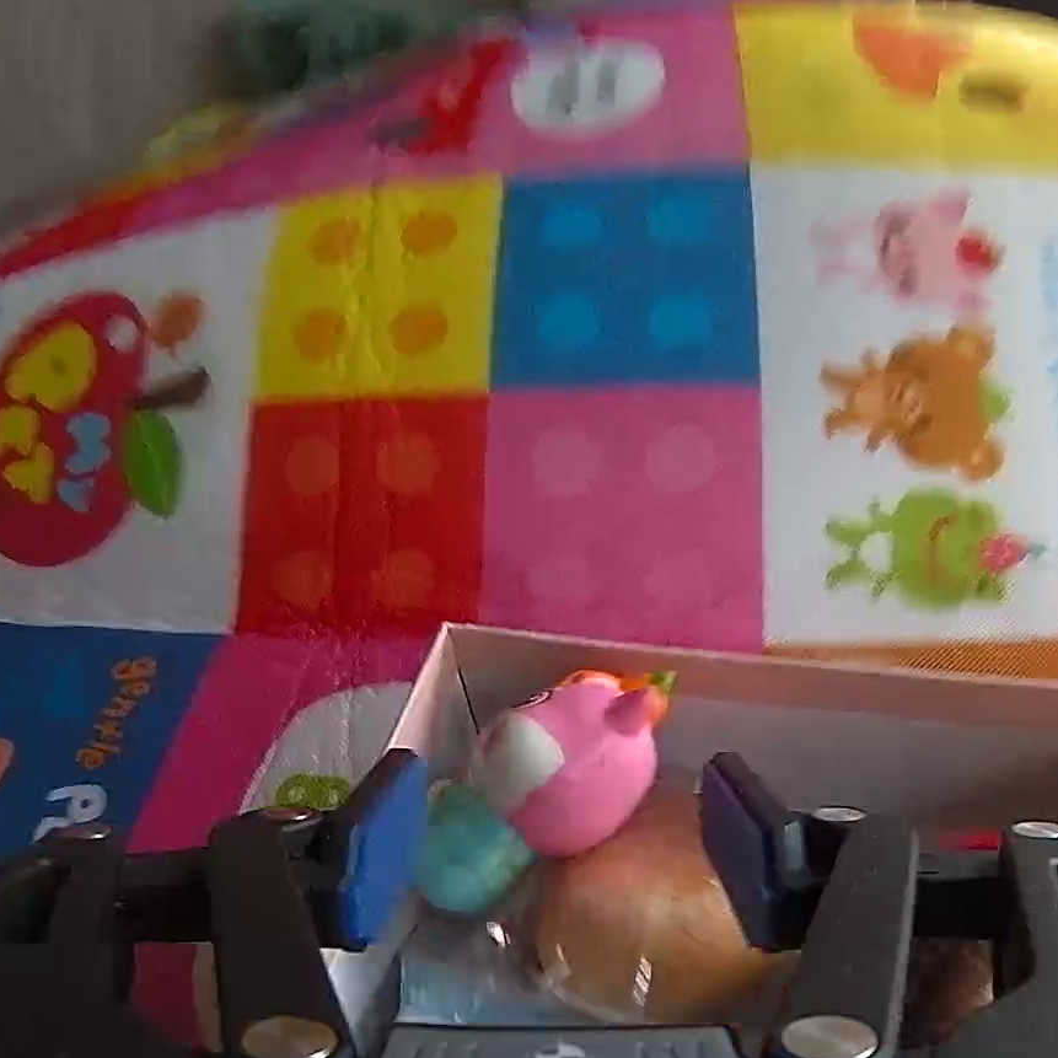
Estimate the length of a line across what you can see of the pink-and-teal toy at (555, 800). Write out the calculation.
True size ≈ 3.4 cm
Endpoints: (504, 711), (585, 850)
Size in pixels = √((585 − 504)² + (850 − 711)²) = 161 px
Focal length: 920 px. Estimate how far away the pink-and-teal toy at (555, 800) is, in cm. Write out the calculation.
Depth = focal length × true size / size in pixels = 920 × 3.4 / 161 = 19.4 cm
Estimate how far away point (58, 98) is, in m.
0.964
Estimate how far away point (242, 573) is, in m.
0.342
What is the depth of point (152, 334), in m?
0.367
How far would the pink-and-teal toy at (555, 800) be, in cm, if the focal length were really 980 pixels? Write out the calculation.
Depth = focal length × true size / size in pixels = 980 × 3.4 / 161 = 20.7 cm
